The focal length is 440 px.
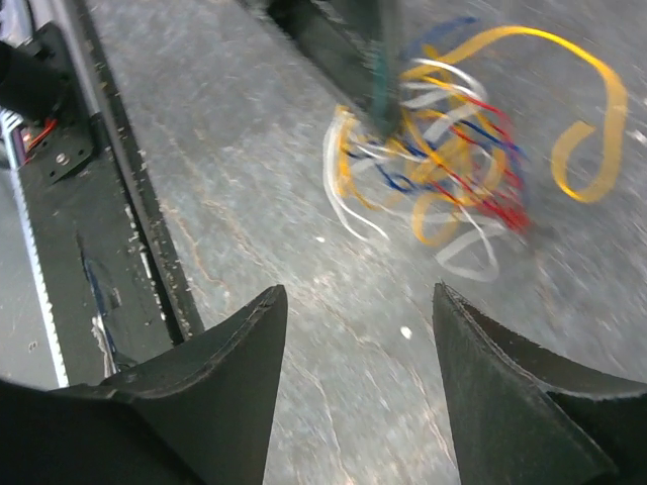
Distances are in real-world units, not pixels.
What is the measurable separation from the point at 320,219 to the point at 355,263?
0.153ft

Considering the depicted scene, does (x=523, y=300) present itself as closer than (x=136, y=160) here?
Yes

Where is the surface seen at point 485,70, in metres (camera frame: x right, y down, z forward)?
(0.123, -0.131, 0.320)

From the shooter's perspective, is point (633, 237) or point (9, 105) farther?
point (9, 105)

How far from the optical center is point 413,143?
0.716ft

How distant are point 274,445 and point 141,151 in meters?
0.303

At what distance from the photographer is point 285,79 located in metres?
0.392

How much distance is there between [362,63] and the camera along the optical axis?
7.83 inches

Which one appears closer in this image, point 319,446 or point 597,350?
point 597,350

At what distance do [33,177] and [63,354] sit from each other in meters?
0.197

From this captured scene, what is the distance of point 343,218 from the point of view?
343 millimetres

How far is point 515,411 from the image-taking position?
0.223 ft

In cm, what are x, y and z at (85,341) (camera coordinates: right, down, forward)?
(-21.6, 9.0, 41.8)

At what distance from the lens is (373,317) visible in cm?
31.8

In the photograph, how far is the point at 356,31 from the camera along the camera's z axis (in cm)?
19.6

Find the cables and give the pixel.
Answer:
(442, 152)

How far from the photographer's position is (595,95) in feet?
0.934

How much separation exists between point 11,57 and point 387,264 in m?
0.412
